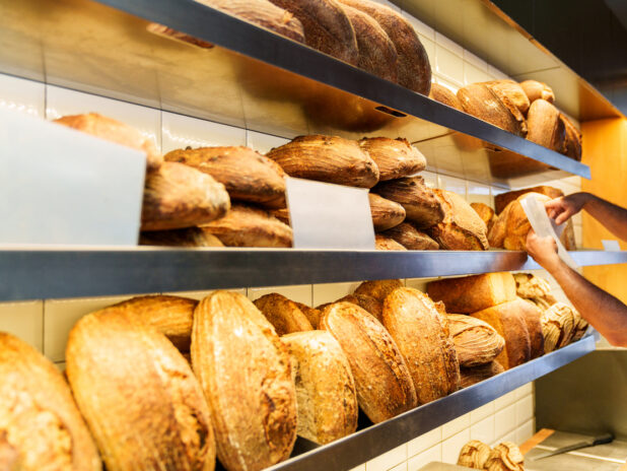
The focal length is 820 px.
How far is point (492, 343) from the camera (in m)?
2.50
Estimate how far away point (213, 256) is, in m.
1.57
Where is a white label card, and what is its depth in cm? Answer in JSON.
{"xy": [329, 215], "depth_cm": 187.1}
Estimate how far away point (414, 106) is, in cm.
211.2
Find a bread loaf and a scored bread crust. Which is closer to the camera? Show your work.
Bread loaf: pixel (237, 173), depth ~ 174.8 cm
Scored bread crust: pixel (371, 361), depth ~ 199.2 cm
Depths: 174.8 < 199.2
Closer: bread loaf
